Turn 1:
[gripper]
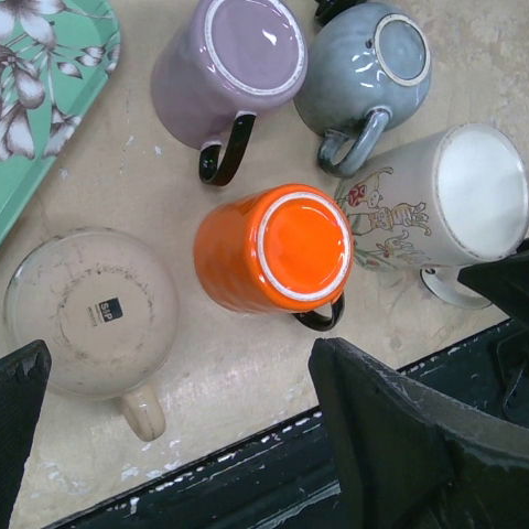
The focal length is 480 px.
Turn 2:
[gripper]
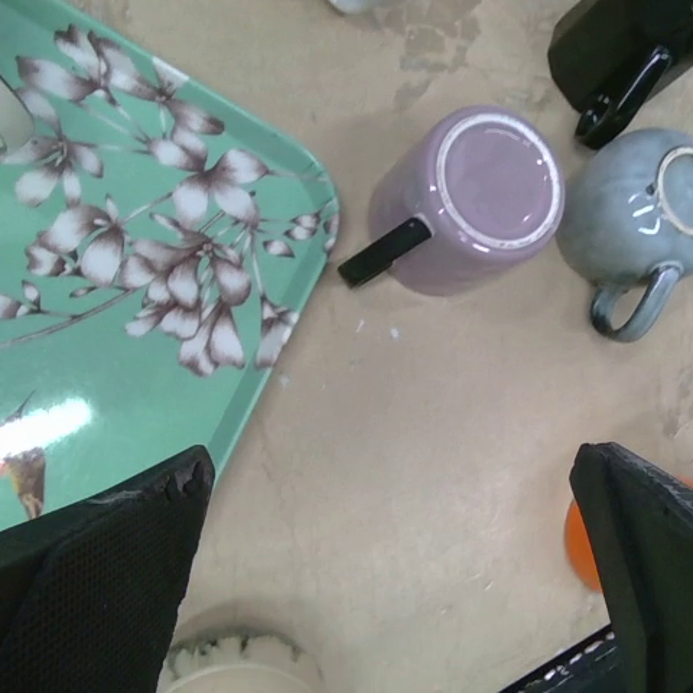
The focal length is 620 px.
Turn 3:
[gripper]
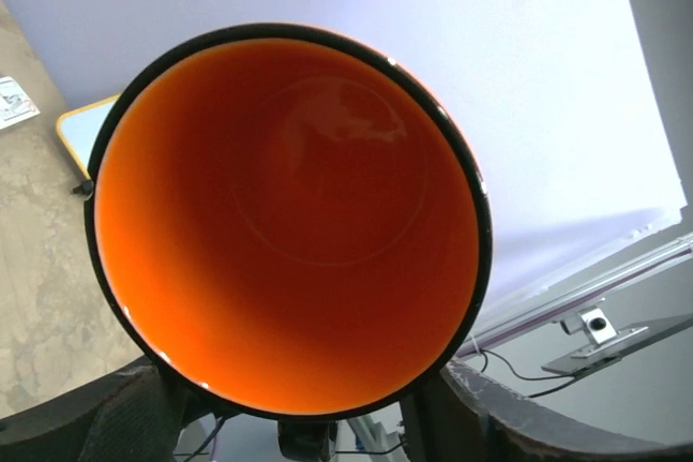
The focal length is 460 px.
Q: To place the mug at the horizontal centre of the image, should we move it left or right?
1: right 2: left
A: 1
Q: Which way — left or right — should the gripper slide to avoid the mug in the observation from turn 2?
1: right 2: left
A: 2
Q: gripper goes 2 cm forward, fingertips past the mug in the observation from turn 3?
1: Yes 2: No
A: 1
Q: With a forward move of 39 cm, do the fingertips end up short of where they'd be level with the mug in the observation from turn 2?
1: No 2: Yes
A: 1
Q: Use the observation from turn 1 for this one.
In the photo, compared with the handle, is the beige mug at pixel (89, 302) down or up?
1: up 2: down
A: 2
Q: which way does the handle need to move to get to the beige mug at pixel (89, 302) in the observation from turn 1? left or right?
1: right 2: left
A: 2
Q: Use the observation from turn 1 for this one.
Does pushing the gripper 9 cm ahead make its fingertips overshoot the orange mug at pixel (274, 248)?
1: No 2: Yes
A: 1
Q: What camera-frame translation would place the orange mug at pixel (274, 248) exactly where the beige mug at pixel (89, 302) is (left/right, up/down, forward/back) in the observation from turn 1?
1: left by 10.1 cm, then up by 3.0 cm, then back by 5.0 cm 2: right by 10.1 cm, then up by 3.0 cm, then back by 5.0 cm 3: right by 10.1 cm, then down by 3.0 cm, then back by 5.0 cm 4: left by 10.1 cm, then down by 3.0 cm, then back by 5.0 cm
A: 4
